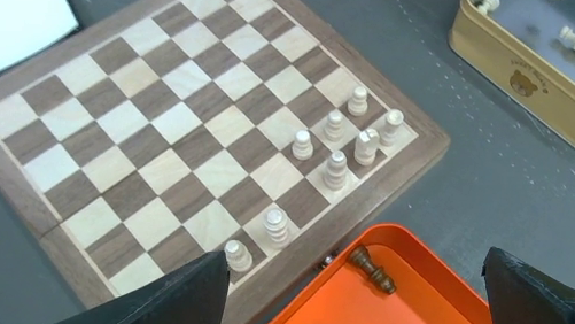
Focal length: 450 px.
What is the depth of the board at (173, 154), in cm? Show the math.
Physical size: about 28.6 cm
Edge pixels: (53, 259), (324, 24)
Apparent size = sqrt((324 - 53)^2 + (259 - 24)^2) = 359 px
Distance = focal length * physical size / apparent size = 450 * 28.6 / 359 = 35.8 cm
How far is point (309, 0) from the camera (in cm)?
44.5
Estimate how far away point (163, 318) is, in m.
0.101
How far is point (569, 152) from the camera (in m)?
0.402
